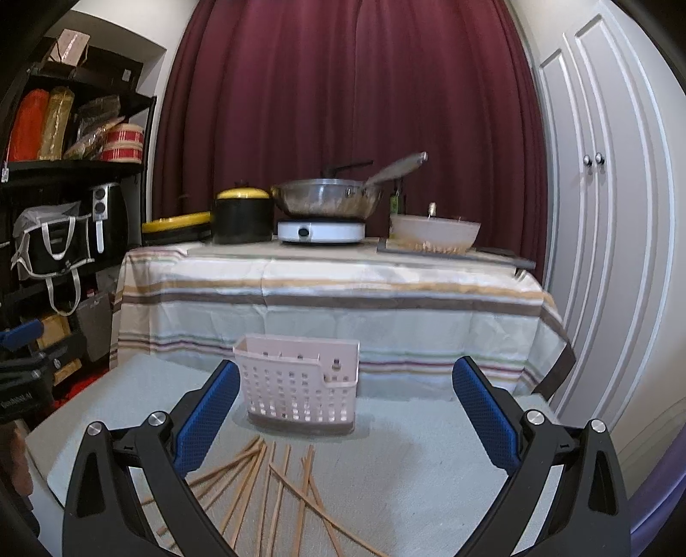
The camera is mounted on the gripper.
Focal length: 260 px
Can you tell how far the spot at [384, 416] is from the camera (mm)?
approx. 420 mm
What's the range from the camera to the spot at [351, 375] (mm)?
approx. 397 mm
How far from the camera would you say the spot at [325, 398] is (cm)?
approx. 36.0 cm
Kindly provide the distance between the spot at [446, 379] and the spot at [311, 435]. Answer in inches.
approx. 12.7 in
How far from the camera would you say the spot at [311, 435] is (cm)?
approx. 37.2 cm
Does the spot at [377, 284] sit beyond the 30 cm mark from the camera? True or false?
true
